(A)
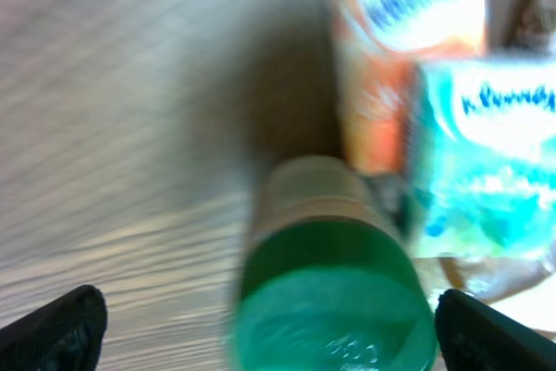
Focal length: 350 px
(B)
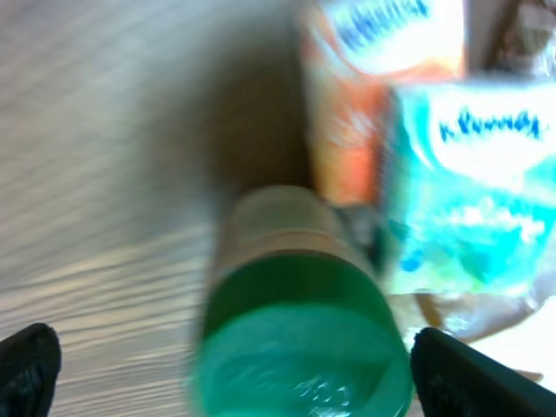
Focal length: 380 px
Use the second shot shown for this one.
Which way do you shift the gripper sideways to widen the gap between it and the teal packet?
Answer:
left
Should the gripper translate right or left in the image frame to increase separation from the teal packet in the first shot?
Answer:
left
